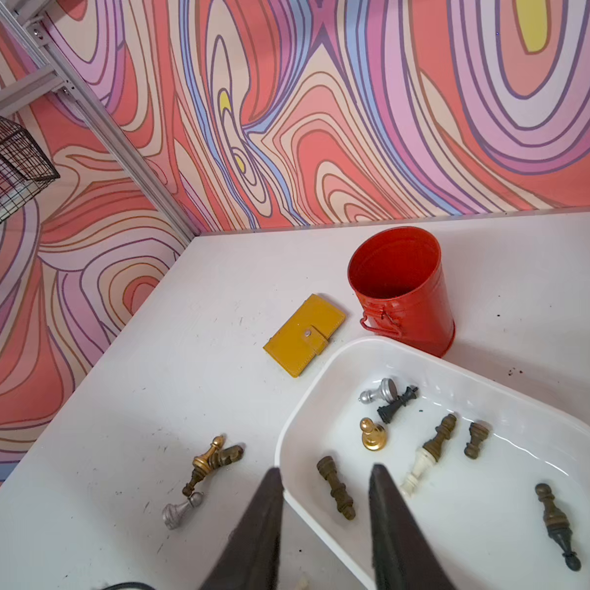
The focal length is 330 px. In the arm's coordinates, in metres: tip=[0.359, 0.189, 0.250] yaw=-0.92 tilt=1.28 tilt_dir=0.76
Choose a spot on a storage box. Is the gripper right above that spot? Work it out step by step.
Storage box: at (474, 521)
Where the gripper would land: below the picture
Gap right in the picture ≈ 0.037 m
Gap up in the picture ≈ 0.041 m
Picture right, in the arm's axes = (cos(yaw), sin(yaw)) = (cos(-0.92), sin(-0.92)) = (0.606, -0.796)
Picture up, in the arm's axes = (-sin(yaw), cos(yaw)) = (0.796, 0.606)
Move = gap right * picture right + gap up * picture up = 0.037 * (0.606, -0.796) + 0.041 * (0.796, 0.606) = (0.055, -0.005) m
Goal = tip + move = (0.359, 0.189) + (0.055, -0.005) = (0.414, 0.184) m
Length of the move = sqrt(0.055^2 + (-0.005)^2) = 0.055 m
Lined up (within 0.02 m)? 0.055 >= 0.02, so no
